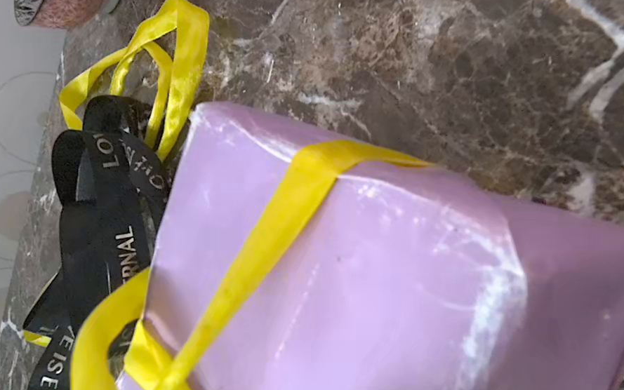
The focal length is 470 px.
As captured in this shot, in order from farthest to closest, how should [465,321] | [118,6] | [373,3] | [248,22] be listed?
1. [118,6]
2. [248,22]
3. [373,3]
4. [465,321]

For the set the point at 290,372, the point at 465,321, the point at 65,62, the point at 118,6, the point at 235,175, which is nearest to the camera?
the point at 465,321

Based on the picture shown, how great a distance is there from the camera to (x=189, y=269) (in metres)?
0.157

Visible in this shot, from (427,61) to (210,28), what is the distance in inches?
7.58

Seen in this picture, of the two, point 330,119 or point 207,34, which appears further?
point 207,34

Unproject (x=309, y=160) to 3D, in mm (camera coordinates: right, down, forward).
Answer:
(1, -8, 119)

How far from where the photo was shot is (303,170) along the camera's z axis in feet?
0.392

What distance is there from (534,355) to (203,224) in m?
0.105

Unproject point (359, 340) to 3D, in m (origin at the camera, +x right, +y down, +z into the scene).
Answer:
(0.011, 0.028, 0.099)

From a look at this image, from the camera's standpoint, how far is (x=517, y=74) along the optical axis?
16.1 centimetres

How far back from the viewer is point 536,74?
15.5cm

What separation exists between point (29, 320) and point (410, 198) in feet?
1.312

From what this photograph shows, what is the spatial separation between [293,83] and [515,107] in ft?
0.438

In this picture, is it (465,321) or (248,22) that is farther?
(248,22)

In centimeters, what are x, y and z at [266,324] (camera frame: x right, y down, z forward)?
(-1.0, 3.0, 12.4)

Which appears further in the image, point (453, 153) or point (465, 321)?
point (453, 153)

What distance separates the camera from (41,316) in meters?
0.406

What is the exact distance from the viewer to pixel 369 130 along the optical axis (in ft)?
0.704

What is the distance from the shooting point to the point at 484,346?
76 millimetres

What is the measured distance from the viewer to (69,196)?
0.386 meters

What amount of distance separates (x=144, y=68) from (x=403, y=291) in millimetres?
367

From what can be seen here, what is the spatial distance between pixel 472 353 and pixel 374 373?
0.077ft

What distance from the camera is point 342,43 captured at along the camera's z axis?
237 millimetres
